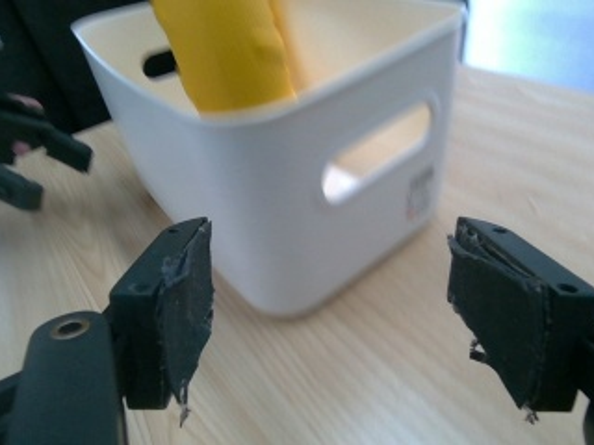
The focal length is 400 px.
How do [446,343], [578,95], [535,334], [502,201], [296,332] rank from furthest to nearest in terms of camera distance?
[578,95], [502,201], [296,332], [446,343], [535,334]

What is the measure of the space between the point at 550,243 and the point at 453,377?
12.9cm

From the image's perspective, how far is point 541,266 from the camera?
75 mm

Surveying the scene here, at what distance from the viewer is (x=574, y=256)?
266 mm

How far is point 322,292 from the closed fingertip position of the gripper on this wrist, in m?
0.141

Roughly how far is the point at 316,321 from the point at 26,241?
0.284 metres

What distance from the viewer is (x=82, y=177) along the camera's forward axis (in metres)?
0.443

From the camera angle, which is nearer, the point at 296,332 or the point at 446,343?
the point at 446,343

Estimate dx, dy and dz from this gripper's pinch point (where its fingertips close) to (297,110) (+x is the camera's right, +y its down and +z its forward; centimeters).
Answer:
(-0.8, -5.2, 5.2)

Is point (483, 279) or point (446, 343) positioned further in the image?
point (446, 343)

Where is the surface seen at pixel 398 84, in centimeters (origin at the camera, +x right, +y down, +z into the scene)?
(4.9, -6.8, 19.7)

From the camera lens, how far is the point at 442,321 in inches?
9.58

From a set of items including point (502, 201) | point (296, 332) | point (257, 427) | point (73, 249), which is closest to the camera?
point (257, 427)

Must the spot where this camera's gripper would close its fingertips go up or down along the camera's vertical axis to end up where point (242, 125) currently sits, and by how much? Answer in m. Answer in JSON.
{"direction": "up", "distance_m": 0.045}

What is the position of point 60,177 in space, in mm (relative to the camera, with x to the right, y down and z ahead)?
(-266, -51, 450)

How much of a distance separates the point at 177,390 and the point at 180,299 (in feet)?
0.055

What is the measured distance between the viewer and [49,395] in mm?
52

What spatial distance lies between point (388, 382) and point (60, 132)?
32.2 centimetres

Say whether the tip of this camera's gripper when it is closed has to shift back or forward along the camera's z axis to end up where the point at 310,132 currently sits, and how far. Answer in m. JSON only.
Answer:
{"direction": "forward", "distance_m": 0.062}

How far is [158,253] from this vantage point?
0.269ft

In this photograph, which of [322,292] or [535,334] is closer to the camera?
[535,334]

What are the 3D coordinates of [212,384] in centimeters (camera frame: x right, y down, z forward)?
(-4.9, 9.4, 23.3)

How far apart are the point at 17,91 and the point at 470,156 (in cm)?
119.4

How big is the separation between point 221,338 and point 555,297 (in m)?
0.219

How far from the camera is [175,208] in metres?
0.298

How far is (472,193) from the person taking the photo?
329mm

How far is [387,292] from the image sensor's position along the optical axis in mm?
266
